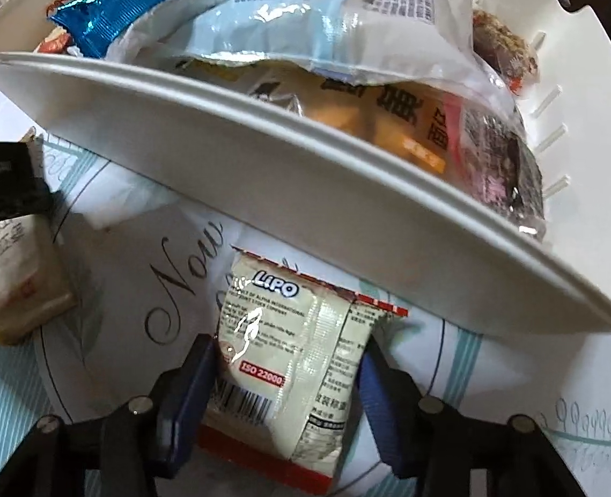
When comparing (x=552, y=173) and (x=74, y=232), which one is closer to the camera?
(x=74, y=232)

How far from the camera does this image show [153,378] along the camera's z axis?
0.112 m

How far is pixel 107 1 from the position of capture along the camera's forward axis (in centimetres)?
11.4

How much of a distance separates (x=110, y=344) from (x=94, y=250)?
0.140 feet

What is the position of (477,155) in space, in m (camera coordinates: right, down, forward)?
(0.088, -0.047, 0.146)

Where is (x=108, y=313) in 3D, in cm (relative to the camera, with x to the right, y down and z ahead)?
(-8.2, 2.7, 11.8)

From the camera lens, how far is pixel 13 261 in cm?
10.3

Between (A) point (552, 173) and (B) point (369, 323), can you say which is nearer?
(B) point (369, 323)

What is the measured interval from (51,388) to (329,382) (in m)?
0.124

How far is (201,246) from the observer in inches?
5.04

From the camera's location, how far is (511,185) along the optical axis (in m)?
0.144

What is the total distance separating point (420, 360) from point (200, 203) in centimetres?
11.1

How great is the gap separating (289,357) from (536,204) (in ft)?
0.483

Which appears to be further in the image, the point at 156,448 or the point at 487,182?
the point at 487,182

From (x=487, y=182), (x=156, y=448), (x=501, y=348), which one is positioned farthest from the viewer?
(x=487, y=182)

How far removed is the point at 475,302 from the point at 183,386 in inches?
3.56

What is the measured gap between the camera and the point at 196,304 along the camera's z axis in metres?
0.122

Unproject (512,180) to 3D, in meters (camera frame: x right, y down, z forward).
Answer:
(0.109, -0.036, 0.145)

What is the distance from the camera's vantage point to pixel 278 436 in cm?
10.0

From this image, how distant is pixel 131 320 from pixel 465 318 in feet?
0.431

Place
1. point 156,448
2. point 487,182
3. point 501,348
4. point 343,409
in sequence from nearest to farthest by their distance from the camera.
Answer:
point 156,448, point 343,409, point 501,348, point 487,182

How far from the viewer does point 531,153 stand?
0.507 ft

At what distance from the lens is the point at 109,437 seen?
2.25 inches
